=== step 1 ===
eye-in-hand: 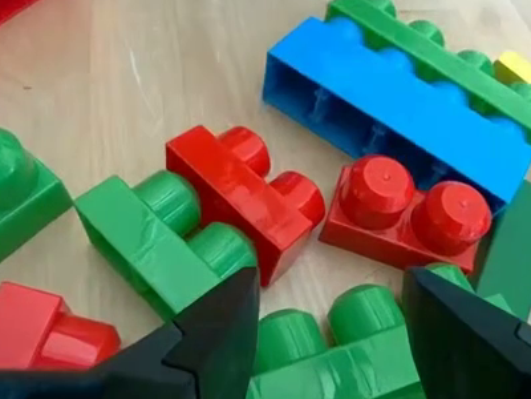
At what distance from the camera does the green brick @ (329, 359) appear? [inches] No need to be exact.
I'd say 5 in.

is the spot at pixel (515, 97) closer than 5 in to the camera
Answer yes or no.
no

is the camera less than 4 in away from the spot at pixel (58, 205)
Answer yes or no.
no

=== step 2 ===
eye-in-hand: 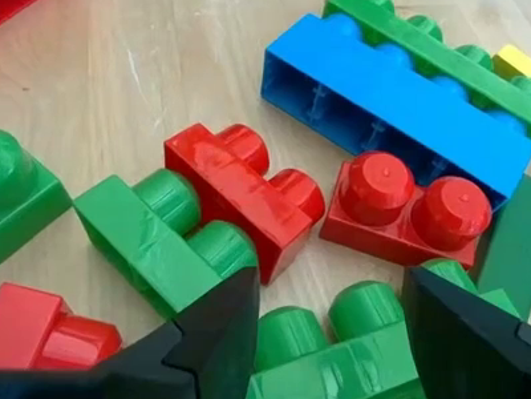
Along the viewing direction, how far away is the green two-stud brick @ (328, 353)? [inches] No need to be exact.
It's about 5 in away.

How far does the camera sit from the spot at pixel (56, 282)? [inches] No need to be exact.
The spot at pixel (56, 282) sits about 7 in away.

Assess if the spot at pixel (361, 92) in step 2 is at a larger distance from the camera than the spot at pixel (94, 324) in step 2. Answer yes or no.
yes

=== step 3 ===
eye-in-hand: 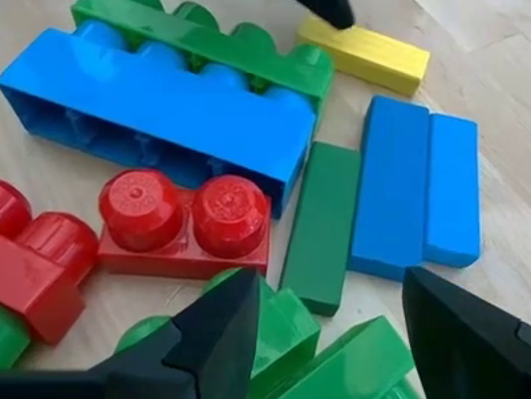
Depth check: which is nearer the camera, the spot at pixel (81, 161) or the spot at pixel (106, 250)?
The spot at pixel (106, 250) is closest.

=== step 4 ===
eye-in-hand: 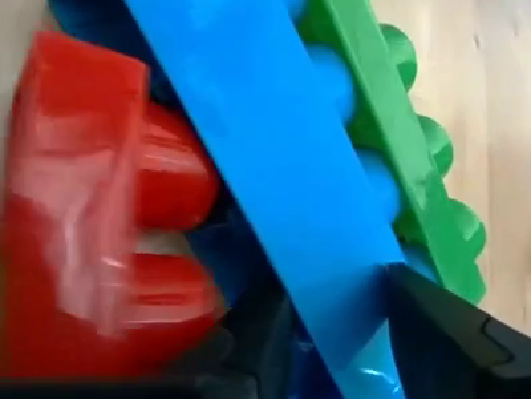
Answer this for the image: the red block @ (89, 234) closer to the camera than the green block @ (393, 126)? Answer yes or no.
yes

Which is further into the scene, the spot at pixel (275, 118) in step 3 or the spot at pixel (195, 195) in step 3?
Looks like the spot at pixel (275, 118) in step 3.

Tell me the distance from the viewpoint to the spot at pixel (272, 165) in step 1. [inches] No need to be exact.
It's 8 in away.

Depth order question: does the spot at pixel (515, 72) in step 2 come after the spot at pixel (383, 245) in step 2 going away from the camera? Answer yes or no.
yes

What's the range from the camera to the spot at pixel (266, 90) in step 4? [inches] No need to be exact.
It's about 3 in away.

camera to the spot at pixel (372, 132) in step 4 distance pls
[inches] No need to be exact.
4 in or so.

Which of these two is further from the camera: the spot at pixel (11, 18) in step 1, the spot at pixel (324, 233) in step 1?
I'd go with the spot at pixel (11, 18) in step 1.

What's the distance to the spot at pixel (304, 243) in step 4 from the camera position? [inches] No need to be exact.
Maybe 4 in.

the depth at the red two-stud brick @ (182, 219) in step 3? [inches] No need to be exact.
Maybe 6 in.

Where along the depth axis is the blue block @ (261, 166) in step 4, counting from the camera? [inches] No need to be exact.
Close to 3 in.

